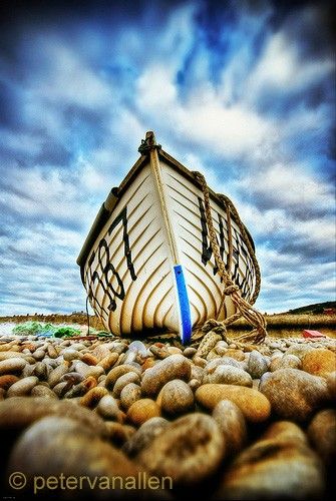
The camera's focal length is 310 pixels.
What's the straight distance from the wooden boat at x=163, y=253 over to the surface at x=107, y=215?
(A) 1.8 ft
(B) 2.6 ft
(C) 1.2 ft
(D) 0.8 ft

(A) 1.8 ft

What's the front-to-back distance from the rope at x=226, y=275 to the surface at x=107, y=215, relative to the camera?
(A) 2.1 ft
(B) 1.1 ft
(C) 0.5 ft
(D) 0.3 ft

(B) 1.1 ft

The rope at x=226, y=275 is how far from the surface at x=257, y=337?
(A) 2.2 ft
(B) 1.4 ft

(B) 1.4 ft

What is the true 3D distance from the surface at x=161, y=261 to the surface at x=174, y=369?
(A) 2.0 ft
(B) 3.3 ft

(B) 3.3 ft

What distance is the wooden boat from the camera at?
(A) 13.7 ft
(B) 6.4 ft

(B) 6.4 ft

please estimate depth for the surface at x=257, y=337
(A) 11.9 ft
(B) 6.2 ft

(B) 6.2 ft

